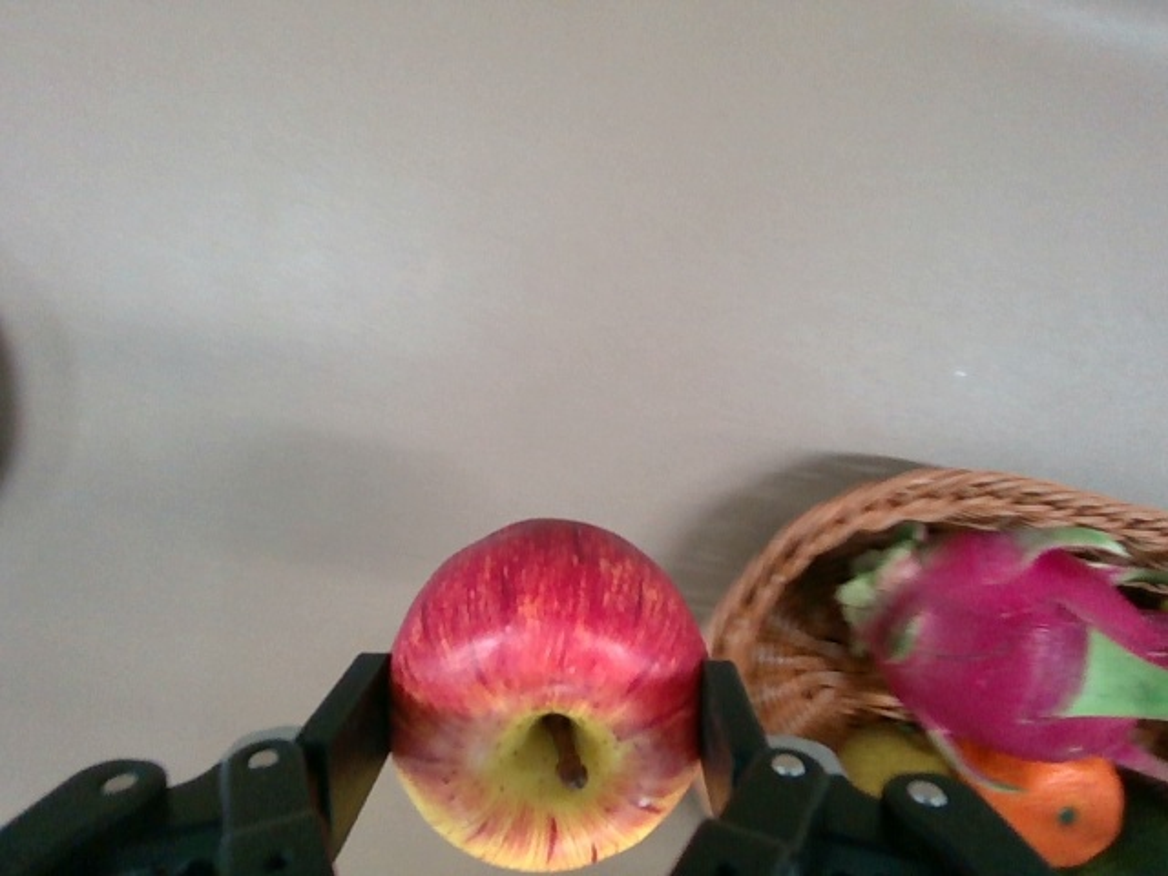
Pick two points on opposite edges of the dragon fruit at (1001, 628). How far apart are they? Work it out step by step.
True size ≈ 9.4 cm
Edges: (1001, 531), (1001, 750)
Apparent size = 750 − 531 = 219 px
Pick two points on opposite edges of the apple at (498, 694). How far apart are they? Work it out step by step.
True size ≈ 6.2 cm
Edges: (391, 694), (698, 694)
Apparent size = 698 − 391 = 307 px
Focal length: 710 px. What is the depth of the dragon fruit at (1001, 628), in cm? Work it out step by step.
Depth = focal length × true size ÷ apparent size = 710 × 9.4 ÷ 219 = 30.5 cm
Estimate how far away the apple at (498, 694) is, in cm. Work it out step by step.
Depth = focal length × true size ÷ apparent size = 710 × 6.2 ÷ 307 = 14.3 cm
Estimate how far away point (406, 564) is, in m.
0.407
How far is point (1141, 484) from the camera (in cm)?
37.7
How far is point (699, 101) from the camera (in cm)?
37.0
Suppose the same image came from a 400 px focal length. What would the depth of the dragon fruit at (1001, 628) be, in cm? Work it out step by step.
Depth = focal length × true size ÷ apparent size = 400 × 9.4 ÷ 219 = 17.2 cm
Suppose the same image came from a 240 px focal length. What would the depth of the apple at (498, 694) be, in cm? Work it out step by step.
Depth = focal length × true size ÷ apparent size = 240 × 6.2 ÷ 307 = 4.8 cm
